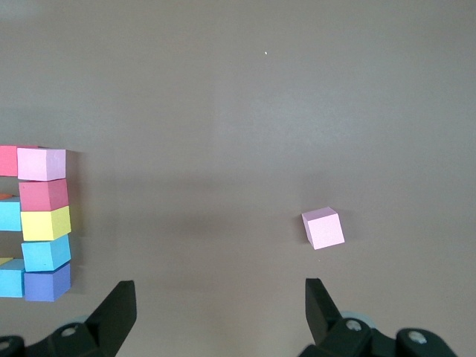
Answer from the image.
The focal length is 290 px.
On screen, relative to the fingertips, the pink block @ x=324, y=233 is higher.
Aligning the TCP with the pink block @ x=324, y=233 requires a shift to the right.
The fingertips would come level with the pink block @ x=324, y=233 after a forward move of 38.6 centimeters.
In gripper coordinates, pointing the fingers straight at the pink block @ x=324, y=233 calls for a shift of 17.9 centimeters to the right and 9.1 centimeters down.
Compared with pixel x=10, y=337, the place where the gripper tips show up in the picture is higher.
